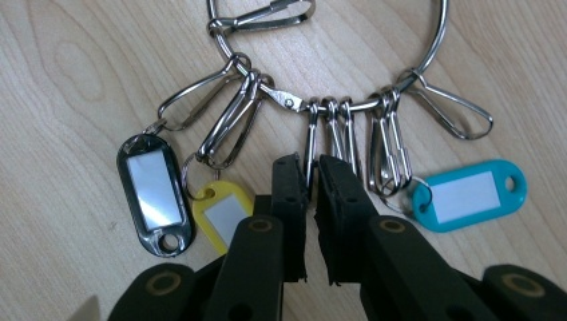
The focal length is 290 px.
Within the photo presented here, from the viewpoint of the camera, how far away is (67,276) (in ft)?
0.363

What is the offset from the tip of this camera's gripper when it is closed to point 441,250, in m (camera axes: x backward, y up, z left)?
(-0.005, -0.030, -0.056)

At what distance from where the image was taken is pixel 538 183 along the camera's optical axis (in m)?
0.117

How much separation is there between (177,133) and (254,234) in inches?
2.38

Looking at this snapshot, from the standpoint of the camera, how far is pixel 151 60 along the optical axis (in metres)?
0.107

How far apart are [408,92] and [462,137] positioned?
0.028 metres

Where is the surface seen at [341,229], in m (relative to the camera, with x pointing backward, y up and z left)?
(-0.073, -0.017, -0.015)

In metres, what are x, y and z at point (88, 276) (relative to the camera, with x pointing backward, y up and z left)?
(-0.111, -0.045, 0.075)

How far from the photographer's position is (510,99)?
11.3cm

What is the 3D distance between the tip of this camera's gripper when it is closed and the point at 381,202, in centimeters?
3.2

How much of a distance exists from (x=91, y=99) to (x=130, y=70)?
0.059 feet

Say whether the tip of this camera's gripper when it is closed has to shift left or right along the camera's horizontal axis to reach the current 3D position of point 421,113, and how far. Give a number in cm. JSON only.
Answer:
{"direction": "right", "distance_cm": 4.5}

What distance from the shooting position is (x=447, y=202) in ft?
0.359

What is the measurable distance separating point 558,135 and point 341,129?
0.088 metres

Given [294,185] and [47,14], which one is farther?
[47,14]

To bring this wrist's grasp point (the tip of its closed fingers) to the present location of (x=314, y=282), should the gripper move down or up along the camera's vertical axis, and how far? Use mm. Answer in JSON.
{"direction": "down", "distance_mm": 43}

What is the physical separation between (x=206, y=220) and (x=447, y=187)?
0.092m

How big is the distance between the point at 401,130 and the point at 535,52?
60mm

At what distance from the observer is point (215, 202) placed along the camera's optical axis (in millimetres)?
109

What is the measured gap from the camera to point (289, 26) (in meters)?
0.108

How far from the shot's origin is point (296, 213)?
0.074 metres

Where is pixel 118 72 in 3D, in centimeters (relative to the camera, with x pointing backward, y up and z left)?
(-10.6, 3.2, 6.1)

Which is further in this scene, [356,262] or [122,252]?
[122,252]

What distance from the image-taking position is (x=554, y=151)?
11.6 cm

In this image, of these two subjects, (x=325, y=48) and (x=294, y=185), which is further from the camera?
(x=325, y=48)
